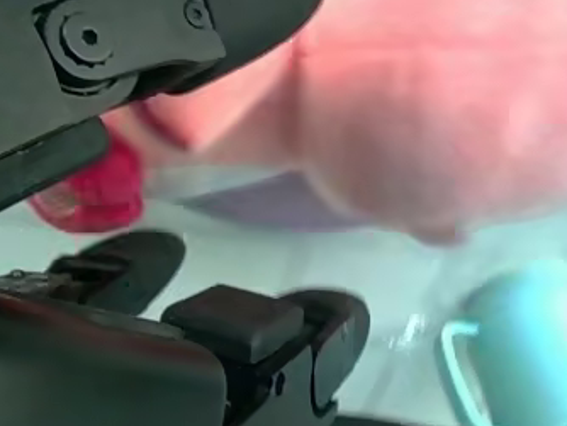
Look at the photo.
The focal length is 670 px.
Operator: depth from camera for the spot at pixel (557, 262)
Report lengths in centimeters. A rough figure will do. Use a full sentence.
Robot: The depth of the spot at pixel (557, 262) is 40 centimeters.
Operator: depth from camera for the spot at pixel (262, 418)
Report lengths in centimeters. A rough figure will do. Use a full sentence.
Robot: The depth of the spot at pixel (262, 418) is 11 centimeters.
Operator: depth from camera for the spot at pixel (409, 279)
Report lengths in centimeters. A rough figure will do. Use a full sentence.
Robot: The depth of the spot at pixel (409, 279) is 39 centimeters.
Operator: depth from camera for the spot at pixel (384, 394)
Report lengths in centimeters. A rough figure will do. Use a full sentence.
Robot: The depth of the spot at pixel (384, 394) is 49 centimeters.
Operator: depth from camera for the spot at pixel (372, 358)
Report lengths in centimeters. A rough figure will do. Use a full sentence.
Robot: The depth of the spot at pixel (372, 358) is 45 centimeters.
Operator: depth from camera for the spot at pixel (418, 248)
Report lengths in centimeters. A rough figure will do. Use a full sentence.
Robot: The depth of the spot at pixel (418, 248) is 37 centimeters.
